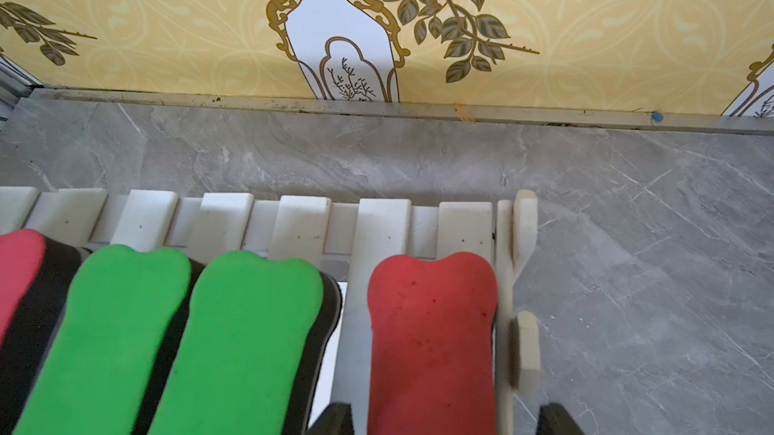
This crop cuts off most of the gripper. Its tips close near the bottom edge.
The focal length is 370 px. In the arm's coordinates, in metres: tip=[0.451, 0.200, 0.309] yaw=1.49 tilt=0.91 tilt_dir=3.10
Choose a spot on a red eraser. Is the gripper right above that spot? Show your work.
Red eraser: pixel (431, 365)
Where the gripper would land: (438, 423)
Error right in the picture ≈ -0.001 m
Error up in the picture ≈ 0.013 m
Picture right, in the arm's axes = (cos(yaw), sin(yaw)) = (cos(1.49), sin(1.49)) = (0.081, 0.997)
Picture up, in the arm's axes = (-sin(yaw), cos(yaw)) = (-0.997, 0.081)
Move = error right × picture right + error up × picture up = -0.001 × (0.081, 0.997) + 0.013 × (-0.997, 0.081) = (-0.013, 0.000) m
Goal = tip + move = (0.451, 0.200) + (-0.013, 0.000) = (0.438, 0.200) m
Distance to move = √((-0.013)² + 0.000²) = 0.013 m
Lined up (within 0.02 m)? 0.013 < 0.02, so yes
